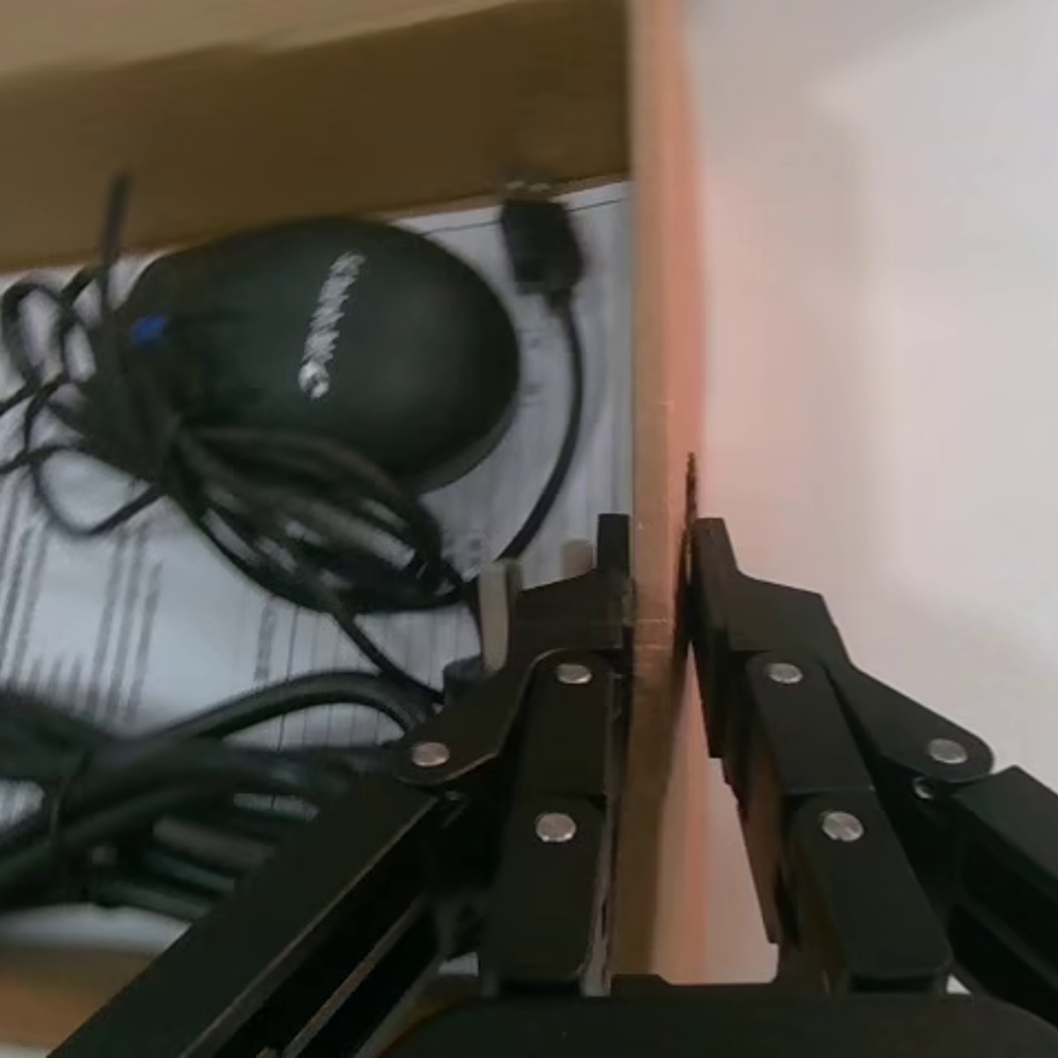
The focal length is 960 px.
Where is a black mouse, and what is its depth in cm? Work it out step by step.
Position in the image: (327, 329)
Endpoints: (294, 427), (358, 219)
Size in the image = sqrt((358 - 294)**2 + (427 - 219)**2) = 218 px
Actual size ~ 4.5 cm
Distance from the camera = focal length * actual size / size in the image = 960 * 4.5 / 218 = 19.8 cm
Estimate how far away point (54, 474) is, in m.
0.229
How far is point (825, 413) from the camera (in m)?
0.192
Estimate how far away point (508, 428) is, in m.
0.204
